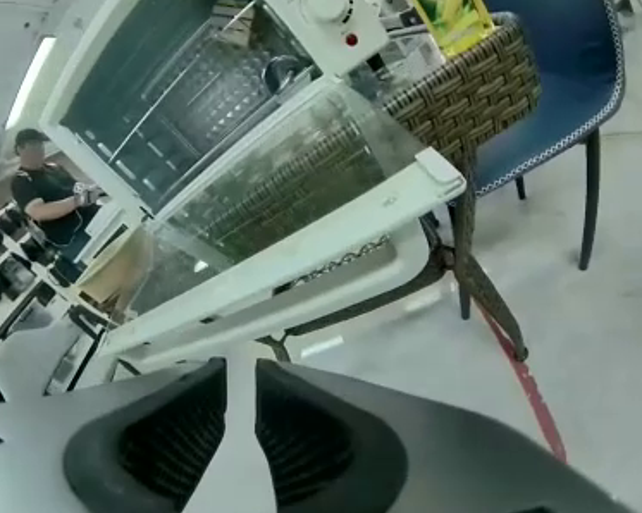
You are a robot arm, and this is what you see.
| the spot at pixel [67, 49] to the spot at pixel [6, 241] depth separation | 8.6in |
| Euclidean the spot at pixel [28, 47]–the spot at pixel [265, 185] | 138.5in |
| distant one of the spot at pixel [12, 265], the spot at pixel [243, 209] | the spot at pixel [12, 265] |
| the spot at pixel [265, 185] depth from viewpoint | 7.9in |
